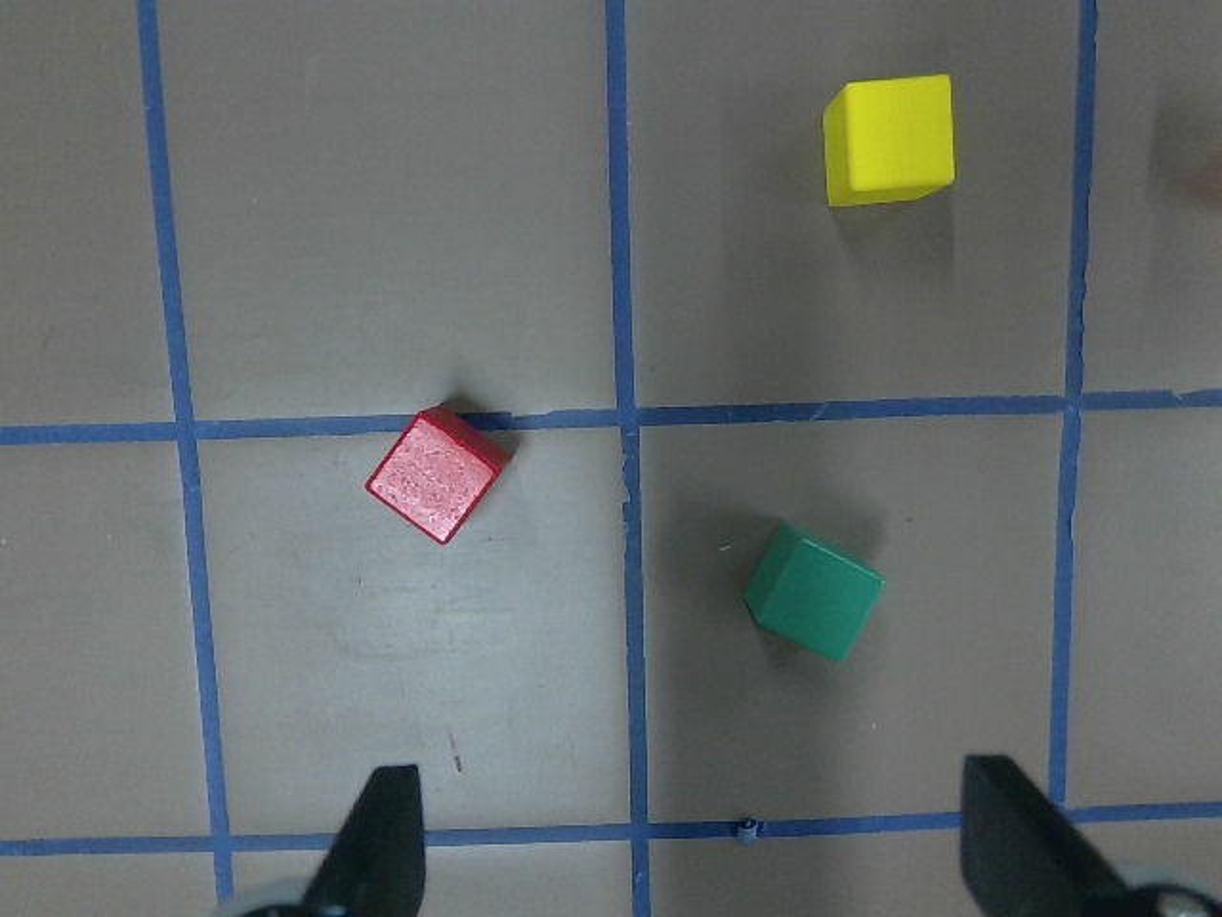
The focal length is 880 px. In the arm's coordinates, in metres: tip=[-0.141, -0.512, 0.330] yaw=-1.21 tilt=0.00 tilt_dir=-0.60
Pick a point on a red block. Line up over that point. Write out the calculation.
Red block: at (443, 463)
Spot straight below the gripper: (637, 505)
Error right in the picture ~ -0.095 m
Error up in the picture ~ 0.031 m
Picture right, in the arm's axes = (cos(yaw), sin(yaw)) = (cos(-1.21), sin(-1.21)) = (0.353, -0.936)
Picture up, in the arm's axes = (-sin(yaw), cos(yaw)) = (0.936, 0.353)
Move = error right * picture right + error up * picture up = -0.095 * (0.353, -0.936) + 0.031 * (0.936, 0.353) = (-0.005, 0.100) m
Goal = tip + move = (-0.141, -0.512) + (-0.005, 0.100) = (-0.146, -0.412) m
Length of the move = sqrt((-0.005)**2 + 0.100**2) = 0.100 m
Lined up before the move (within 0.02 m)? 0.100 >= 0.02, so no
